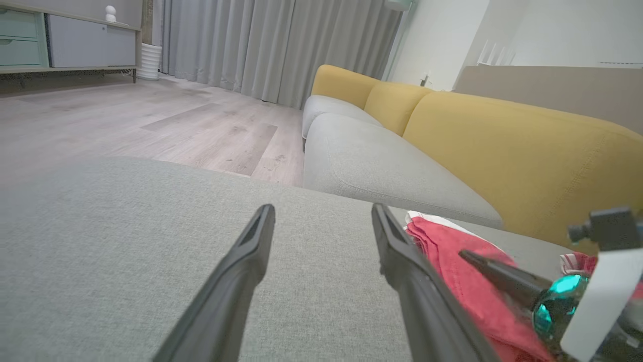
From the viewpoint of this photo, pixel [294, 153] is 6 ft away.
The z-distance from the camera to pixel [195, 66] is 11 ft.
The straight-line distance between pixel [152, 309] and pixel [549, 38] is 7 ft.
Pixel [129, 123] is at a depth of 5 ft.
From the camera's viewpoint, the closer of pixel [549, 38] and pixel [152, 309] is pixel [152, 309].
distance from pixel [129, 123] to pixel [195, 66] is roughly 7 ft
